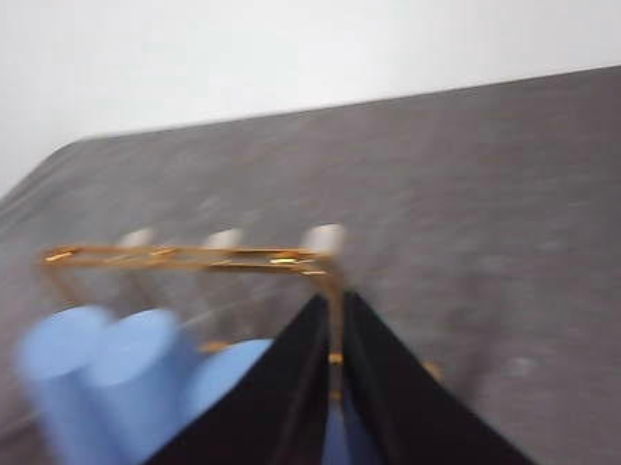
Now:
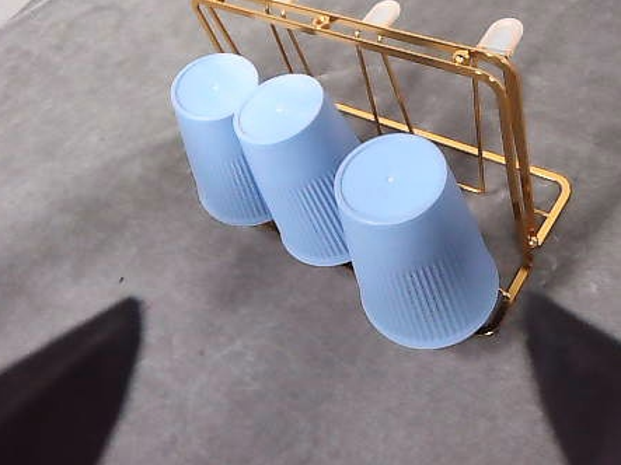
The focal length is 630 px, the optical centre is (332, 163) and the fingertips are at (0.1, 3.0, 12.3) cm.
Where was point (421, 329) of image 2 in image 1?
out of view
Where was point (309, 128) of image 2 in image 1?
[161, 357]
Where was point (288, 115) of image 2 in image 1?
[137, 349]
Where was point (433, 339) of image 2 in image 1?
out of view
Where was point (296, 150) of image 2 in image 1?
[148, 382]
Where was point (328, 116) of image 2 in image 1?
[182, 342]
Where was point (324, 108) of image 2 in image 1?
[178, 336]
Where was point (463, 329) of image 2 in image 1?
out of view
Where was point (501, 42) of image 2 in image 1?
[325, 244]
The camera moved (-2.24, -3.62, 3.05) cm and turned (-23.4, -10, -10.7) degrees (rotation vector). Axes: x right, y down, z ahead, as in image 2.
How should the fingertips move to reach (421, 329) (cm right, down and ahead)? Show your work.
Same point in image 1: out of view, so can't triangulate
Depth by eye ≈ 33.0 cm
Right of the camera = (x - centre x) * depth / focal length = (421 - 332) * 33.0 / 630 = 4.7 cm
Down from the camera = (y - centre y) * depth / focal length = (329 - 163) * 33.0 / 630 = 8.7 cm
From the fingertips = (right, down, depth) - fingertips = (4.7, 8.7, 33.0) - (0.1, 3.0, 12.3) = (4.6, 5.7, 20.7) cm
If I closed now, would that point be between the fingertips? no
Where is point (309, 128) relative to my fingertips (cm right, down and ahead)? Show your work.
Same point in image 1: (161, 357)
Lens distortion: small
Corrected for the turn = (161, 357) rotated by (23.4, 10, 10.7) degrees = (272, 70)
Disparity in y = 70 - 128 = -58 px
Pixels from centre = 70 - 163 = -93 px
Depth = (focal length * move down - pixels from centre * move ahead) / disparity = (630 * (-3.62) - (-93) * 3.05) / (-58) = (-2280.6 - (-283.65)) / (-58) = -1996.95 / (-58) = 34.4 cm
Right of the camera = (x - centre x) * depth / focal length = (309 - 332) * 34.4 / 630 = -1.3 cm
Down from the camera = (y - centre y) * depth / focal length = (128 - 163) * 34.4 / 630 = -1.9 cm
From the fingertips = (right, down, depth) - fingertips = (-1.3, -1.9, 34.4) - (0.1, 3.0, 12.3) = (-1.4, -4.9, 22.1) cm
If I closed now, would that point be between the fingertips? no
